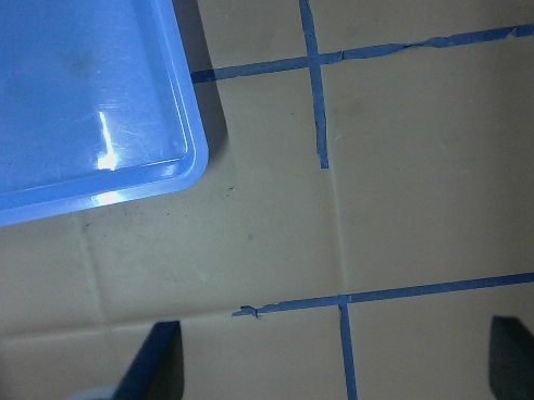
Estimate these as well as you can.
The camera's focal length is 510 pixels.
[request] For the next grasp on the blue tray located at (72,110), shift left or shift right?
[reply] Left for the blue tray.
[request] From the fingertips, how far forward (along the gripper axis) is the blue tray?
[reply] 319 mm from the fingertips.
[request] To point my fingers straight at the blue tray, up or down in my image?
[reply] Up.
